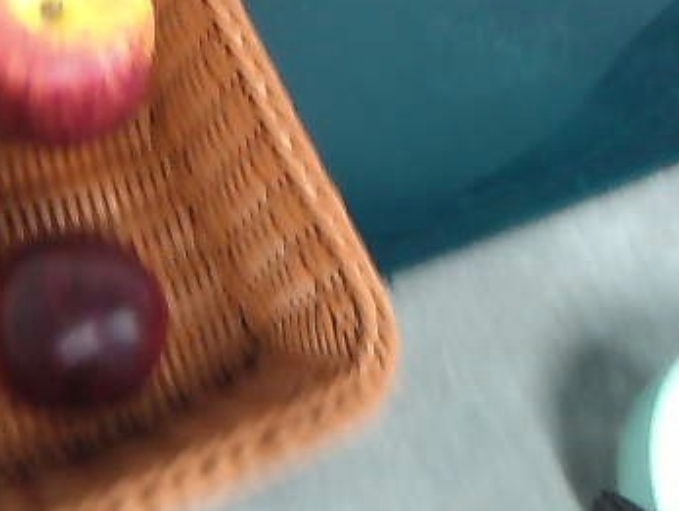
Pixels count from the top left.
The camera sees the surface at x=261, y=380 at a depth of 31.8 cm.
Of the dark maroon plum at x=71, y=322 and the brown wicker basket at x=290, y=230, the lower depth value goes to the dark maroon plum.
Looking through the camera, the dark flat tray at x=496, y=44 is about 43.2 cm away.
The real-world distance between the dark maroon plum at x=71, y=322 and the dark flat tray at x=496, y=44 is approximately 25.8 cm.
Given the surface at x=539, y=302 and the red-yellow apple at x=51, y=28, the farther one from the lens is the surface at x=539, y=302.
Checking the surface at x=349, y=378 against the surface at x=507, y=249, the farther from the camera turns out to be the surface at x=507, y=249.
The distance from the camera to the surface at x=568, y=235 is 40.8 cm.
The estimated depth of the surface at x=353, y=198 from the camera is 38.1 cm.
